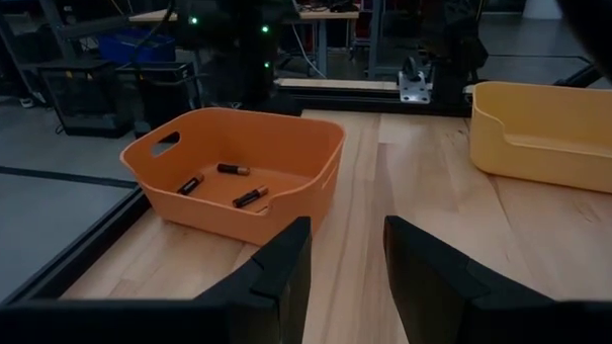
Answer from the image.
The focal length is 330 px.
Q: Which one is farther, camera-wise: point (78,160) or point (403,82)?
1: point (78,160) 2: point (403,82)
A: 1
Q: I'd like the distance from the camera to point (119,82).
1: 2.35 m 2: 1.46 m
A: 1
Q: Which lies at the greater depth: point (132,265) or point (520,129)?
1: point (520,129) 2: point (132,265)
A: 1
